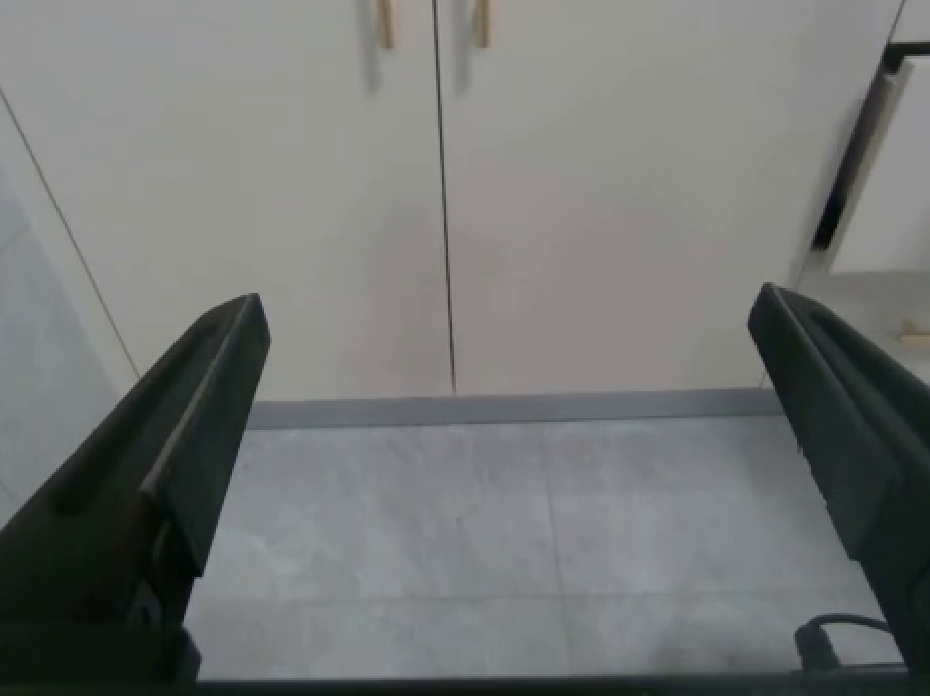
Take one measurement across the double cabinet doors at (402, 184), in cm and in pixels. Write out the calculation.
Physical size ≈ 81.7 cm
Edges: (49, 184), (828, 184)
Apparent size = 828 - 49 = 779 px
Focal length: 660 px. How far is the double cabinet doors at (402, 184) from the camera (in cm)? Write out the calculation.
Depth = focal length * physical size / apparent size = 660 * 81.7 / 779 = 69.2 cm
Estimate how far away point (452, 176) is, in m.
0.69
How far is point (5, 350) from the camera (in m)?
0.64
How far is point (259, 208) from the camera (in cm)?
69.8
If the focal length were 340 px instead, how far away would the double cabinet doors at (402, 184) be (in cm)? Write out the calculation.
Depth = focal length * physical size / apparent size = 340 * 81.7 / 779 = 35.7 cm
